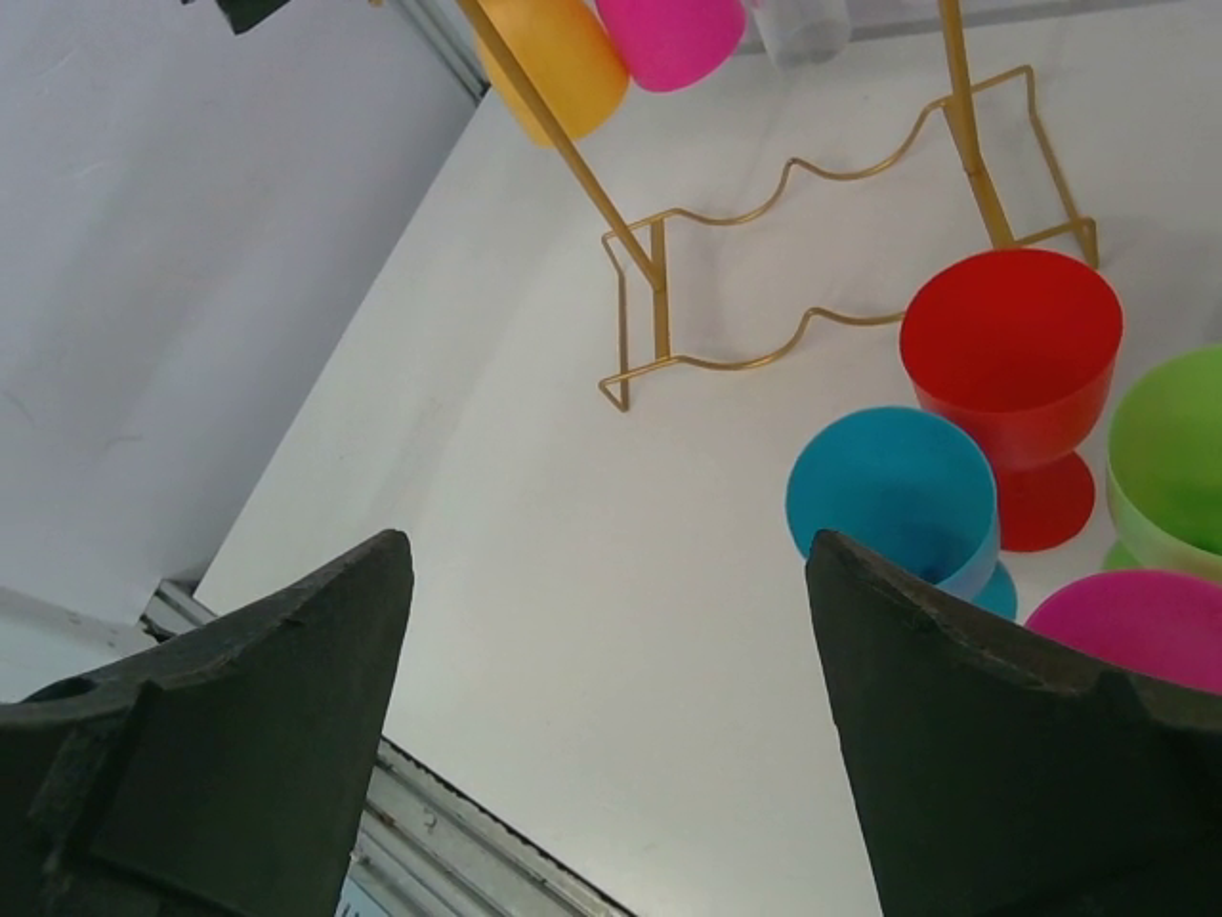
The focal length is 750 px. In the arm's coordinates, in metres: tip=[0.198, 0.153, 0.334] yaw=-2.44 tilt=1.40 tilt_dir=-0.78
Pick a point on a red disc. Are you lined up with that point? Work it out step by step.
Red disc: pixel (1045, 505)
Where the gripper would land if lowered vertically: (899, 730)
Gap right in the image: about 0.101 m
Gap up in the image: about 0.115 m
Image right, in the arm's axes = (cos(yaw), sin(yaw)) = (cos(-2.44), sin(-2.44)) = (-0.764, -0.645)
Image up, in the arm's axes = (-sin(yaw), cos(yaw)) = (0.645, -0.764)
Move = gap right * image right + gap up * image up = 0.101 * (-0.764, -0.645) + 0.115 * (0.645, -0.764) = (-0.003, -0.153) m
Target = tip + move = (0.198, 0.153) + (-0.003, -0.153) = (0.195, 0.000) m
Distance to move = sqrt((-0.003)^2 + (-0.153)^2) = 0.153 m
Lined up (within 0.02 m)? 0.153 >= 0.02, so no
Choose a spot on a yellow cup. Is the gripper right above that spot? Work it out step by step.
Yellow cup: pixel (558, 39)
Where the gripper would land if lowered vertically: (899, 730)
Gap right in the image: about -0.094 m
Gap up in the image: about 0.381 m
Image right, in the arm's axes = (cos(yaw), sin(yaw)) = (cos(-2.44), sin(-2.44)) = (-0.764, -0.645)
Image up, in the arm's axes = (-sin(yaw), cos(yaw)) = (0.645, -0.764)
Move = gap right * image right + gap up * image up = -0.094 * (-0.764, -0.645) + 0.381 * (0.645, -0.764) = (0.318, -0.230) m
Target = tip + move = (0.198, 0.153) + (0.318, -0.230) = (0.516, -0.077) m
Distance to move = sqrt(0.318^2 + (-0.230)^2) = 0.392 m
Lined up (within 0.02 m)? 0.392 >= 0.02, so no
